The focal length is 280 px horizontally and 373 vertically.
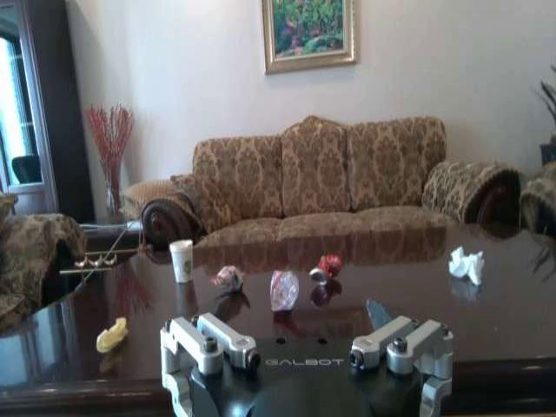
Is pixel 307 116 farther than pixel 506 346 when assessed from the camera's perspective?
Yes

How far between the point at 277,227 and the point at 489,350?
1551 mm

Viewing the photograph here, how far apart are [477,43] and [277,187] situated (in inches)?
76.48

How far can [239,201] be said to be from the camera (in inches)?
91.07

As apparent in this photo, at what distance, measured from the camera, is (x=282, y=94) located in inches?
101.69

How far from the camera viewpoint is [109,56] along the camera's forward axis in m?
2.681

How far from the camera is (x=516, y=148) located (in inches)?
95.75

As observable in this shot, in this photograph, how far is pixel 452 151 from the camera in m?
2.489

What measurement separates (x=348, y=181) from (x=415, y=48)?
43.44 inches

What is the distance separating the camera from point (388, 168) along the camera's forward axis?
86.48 inches

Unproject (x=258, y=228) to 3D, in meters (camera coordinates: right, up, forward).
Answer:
(-0.138, -0.080, 1.875)

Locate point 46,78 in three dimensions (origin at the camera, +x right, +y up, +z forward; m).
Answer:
(-1.963, 0.848, 2.375)

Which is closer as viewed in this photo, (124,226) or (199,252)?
(199,252)

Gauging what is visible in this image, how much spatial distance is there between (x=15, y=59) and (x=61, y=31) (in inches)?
16.31

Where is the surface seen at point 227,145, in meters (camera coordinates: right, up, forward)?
(-0.437, 0.424, 2.377)

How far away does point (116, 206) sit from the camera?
2.601 metres

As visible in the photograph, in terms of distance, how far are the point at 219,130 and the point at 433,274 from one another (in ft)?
7.265

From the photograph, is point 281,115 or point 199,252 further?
point 281,115

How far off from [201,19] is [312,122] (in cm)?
124.4

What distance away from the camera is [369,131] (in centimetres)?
225.1

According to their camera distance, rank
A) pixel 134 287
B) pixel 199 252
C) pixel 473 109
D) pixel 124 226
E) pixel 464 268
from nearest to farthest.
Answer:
pixel 464 268 → pixel 134 287 → pixel 199 252 → pixel 124 226 → pixel 473 109

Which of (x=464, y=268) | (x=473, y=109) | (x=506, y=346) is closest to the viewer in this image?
(x=506, y=346)

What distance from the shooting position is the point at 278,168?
91.80 inches
